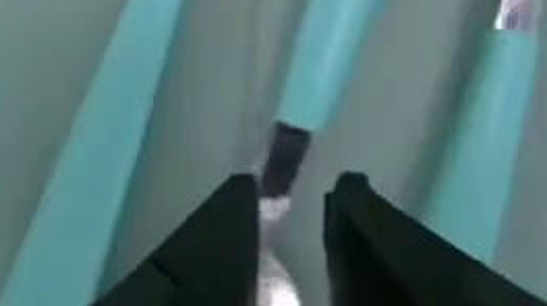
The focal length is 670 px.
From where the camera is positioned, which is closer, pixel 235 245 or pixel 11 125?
pixel 235 245

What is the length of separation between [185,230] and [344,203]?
0.023m

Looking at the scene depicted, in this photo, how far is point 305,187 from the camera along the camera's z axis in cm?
14.4

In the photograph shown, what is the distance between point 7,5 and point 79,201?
0.144 feet

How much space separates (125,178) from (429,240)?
0.064 meters

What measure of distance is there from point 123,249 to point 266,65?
0.153ft

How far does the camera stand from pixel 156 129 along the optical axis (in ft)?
0.436

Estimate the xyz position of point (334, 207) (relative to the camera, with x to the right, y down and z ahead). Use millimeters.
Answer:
(8, 7, 96)

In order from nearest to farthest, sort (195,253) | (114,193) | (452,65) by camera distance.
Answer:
(195,253)
(114,193)
(452,65)

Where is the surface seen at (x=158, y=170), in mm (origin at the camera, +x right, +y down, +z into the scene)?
(-23, 3, 134)

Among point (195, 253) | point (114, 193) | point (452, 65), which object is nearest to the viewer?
point (195, 253)

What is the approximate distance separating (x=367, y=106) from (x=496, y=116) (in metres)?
0.026

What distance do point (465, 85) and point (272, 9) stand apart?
0.044 metres

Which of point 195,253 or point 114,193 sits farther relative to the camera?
point 114,193

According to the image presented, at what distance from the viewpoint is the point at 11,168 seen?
0.440 ft

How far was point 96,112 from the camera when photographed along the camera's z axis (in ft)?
0.413

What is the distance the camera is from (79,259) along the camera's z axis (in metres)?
0.126

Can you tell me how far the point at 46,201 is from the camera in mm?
126

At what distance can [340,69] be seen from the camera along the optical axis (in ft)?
0.450

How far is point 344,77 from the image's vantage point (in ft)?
0.457

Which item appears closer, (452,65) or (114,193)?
(114,193)

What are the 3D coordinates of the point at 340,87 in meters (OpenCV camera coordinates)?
(0.014, -0.014, 0.140)

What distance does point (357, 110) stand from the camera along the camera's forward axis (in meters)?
0.145
